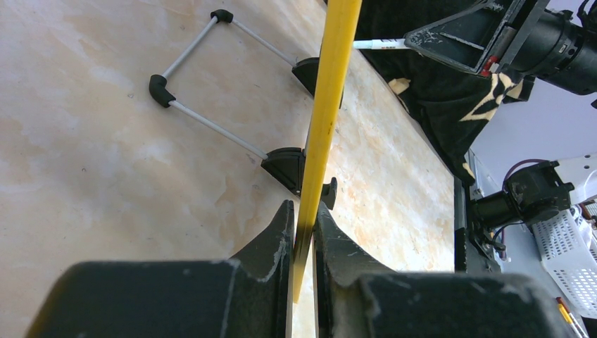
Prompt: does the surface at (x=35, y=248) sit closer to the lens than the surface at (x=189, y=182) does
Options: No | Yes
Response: Yes

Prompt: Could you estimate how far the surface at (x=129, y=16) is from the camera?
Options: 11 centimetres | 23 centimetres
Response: 23 centimetres

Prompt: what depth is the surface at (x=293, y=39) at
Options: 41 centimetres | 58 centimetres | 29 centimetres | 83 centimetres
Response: 41 centimetres

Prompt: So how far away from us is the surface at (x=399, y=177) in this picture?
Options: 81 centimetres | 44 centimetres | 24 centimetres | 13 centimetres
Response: 44 centimetres

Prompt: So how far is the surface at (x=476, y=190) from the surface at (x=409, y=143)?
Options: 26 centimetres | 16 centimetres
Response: 26 centimetres

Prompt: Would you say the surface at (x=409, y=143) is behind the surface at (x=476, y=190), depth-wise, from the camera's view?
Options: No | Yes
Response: No

